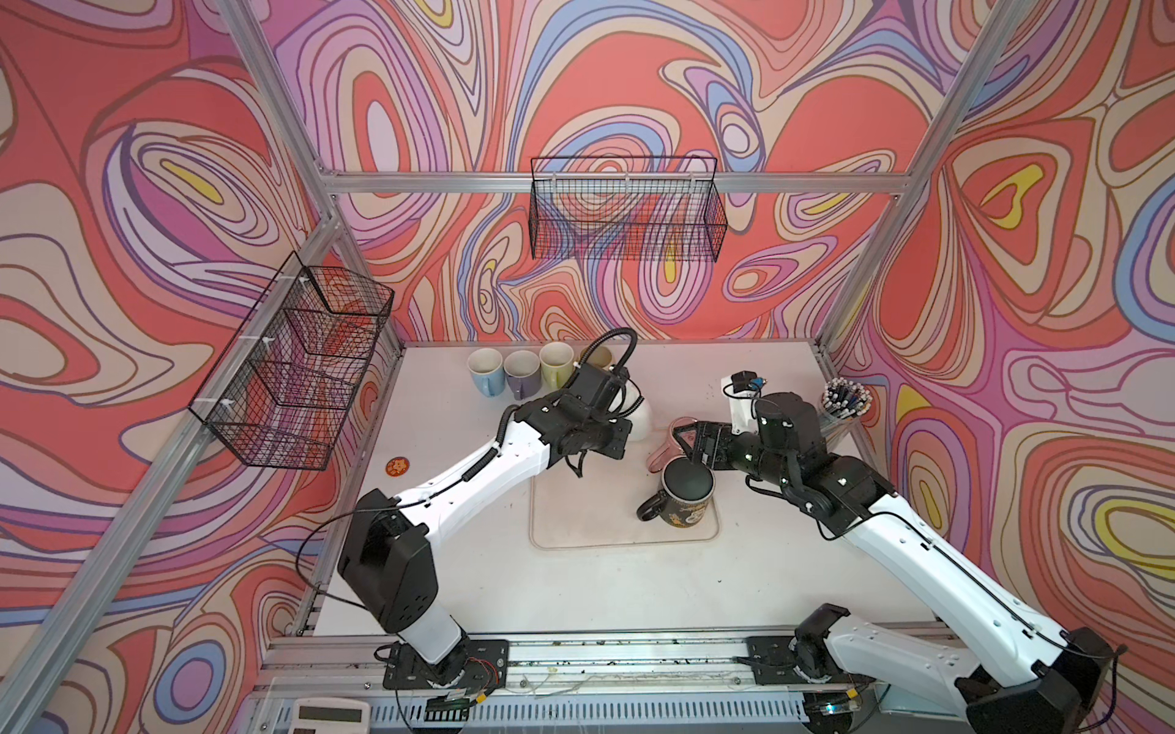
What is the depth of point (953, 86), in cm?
79.0
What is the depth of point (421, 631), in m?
0.558
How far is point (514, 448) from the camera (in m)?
0.532
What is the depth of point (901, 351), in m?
0.962
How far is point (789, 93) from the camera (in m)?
0.820
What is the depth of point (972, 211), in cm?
78.5
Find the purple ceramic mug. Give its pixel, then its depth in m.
(523, 374), 1.060 m
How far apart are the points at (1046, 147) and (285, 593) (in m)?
1.438
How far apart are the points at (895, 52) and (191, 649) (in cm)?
143.0
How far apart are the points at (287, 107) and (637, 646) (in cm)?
112.9
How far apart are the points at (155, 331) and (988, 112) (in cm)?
130.2
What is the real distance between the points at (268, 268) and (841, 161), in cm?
110.2
